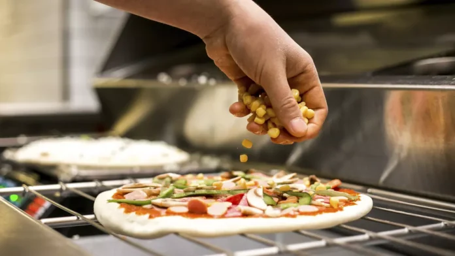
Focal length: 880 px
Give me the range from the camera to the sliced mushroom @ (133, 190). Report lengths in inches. The sliced mushroom @ (133, 190) is at a depth of 35 in.
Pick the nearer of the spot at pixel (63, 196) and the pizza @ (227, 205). Comparing how far the spot at pixel (63, 196) and the pizza @ (227, 205) are from the camera, the nearer is the pizza @ (227, 205).
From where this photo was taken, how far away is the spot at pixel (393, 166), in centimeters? The estimated depth of the spot at pixel (393, 166) from the camera is 98 cm.
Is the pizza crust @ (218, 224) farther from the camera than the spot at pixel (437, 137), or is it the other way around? Given the pizza crust @ (218, 224) and the spot at pixel (437, 137), the farther one from the lens is the spot at pixel (437, 137).
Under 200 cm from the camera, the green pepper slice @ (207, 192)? Yes
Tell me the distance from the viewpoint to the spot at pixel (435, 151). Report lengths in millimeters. Relative to the camera, the spot at pixel (435, 151) sits at a depth of 928 mm.
